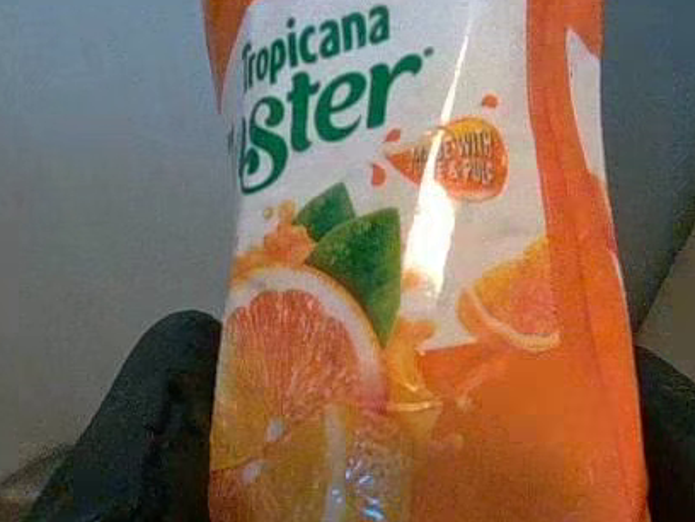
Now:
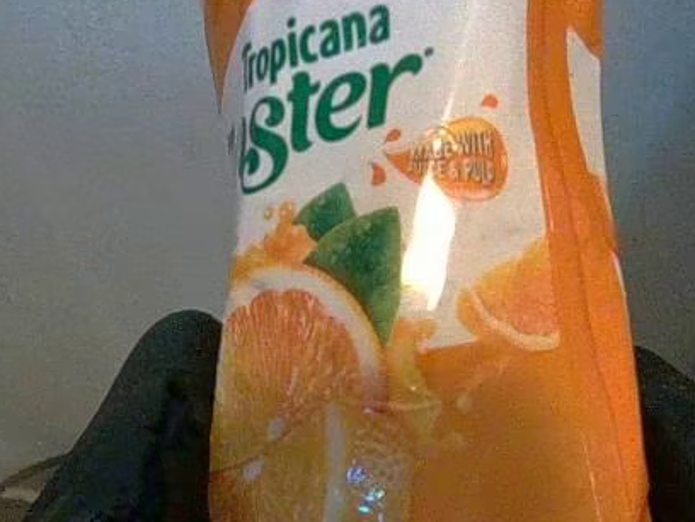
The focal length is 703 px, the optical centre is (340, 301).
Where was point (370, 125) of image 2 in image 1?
moved
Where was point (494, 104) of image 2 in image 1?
moved
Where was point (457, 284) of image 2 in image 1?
moved
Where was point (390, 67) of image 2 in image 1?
moved
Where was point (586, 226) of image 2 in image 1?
on the gripper
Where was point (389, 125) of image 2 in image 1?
moved
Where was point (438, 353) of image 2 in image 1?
moved
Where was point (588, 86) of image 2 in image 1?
on the gripper
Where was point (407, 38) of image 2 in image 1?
moved
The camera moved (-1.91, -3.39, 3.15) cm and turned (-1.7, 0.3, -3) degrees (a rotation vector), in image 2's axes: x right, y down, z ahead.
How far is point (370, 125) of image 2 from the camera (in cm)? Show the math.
Same point in image 1: it moved, so can't triangulate
Estimated depth ≈ 7.2 cm
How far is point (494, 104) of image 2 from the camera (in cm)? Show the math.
Same point in image 1: it moved, so can't triangulate
Estimated depth ≈ 7.1 cm
